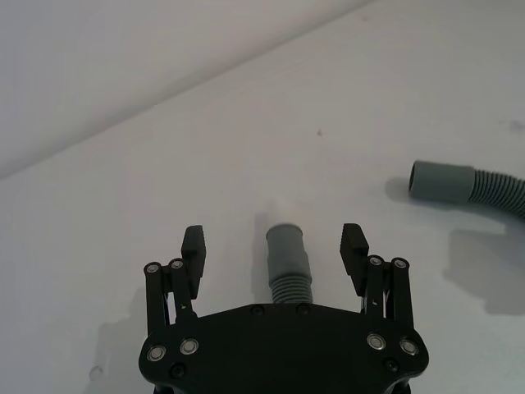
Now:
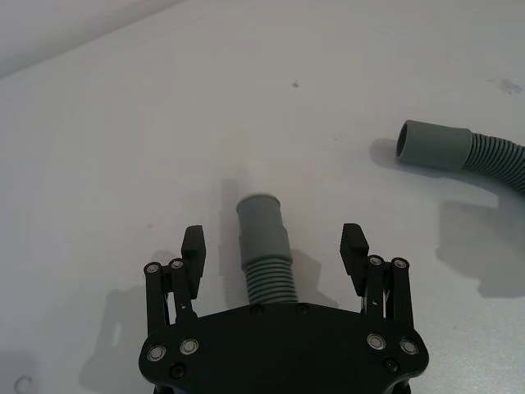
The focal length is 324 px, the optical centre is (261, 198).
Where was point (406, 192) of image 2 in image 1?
[416, 222]
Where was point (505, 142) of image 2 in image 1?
[506, 177]
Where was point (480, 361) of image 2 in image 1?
[483, 370]
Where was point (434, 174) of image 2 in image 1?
[443, 206]
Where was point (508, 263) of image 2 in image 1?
[515, 285]
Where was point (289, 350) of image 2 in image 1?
on the gripper
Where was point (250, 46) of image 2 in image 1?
[280, 104]
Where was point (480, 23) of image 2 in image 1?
[493, 69]
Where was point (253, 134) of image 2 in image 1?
[281, 176]
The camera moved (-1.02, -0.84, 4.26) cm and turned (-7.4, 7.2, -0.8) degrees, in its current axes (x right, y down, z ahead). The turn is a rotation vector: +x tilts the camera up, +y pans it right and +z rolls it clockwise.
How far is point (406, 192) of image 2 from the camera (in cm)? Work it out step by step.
Match in image 1: (416, 222)
Lens distortion: small
Without the rotation = (416, 222) rotated by (7.4, -7.2, 0.8) degrees = (368, 182)
Shift in x = 368 - 406 = -38 px
Pixels from centre = 368 - 261 = 107 px
Depth = (focal length * move right - pixels from centre * move ahead) / shift = (324 * (-1.02) - 107 * 4.26) / (-38) = (-330.48 - 455.82) / (-38) = -786.3 / (-38) = 20.7 cm
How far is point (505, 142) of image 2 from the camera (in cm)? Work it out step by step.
Match in image 1: (506, 177)
Lens distortion: small
Without the rotation = (506, 177) rotated by (7.4, -7.2, 0.8) degrees = (451, 141)
Shift in x = 451 - 505 = -54 px
Pixels from centre = 451 - 261 = 190 px
Depth = (focal length * move right - pixels from centre * move ahead) / shift = (324 * (-1.02) - 190 * 4.26) / (-54) = (-330.48 - 809.4) / (-54) = -1139.88 / (-54) = 21.1 cm
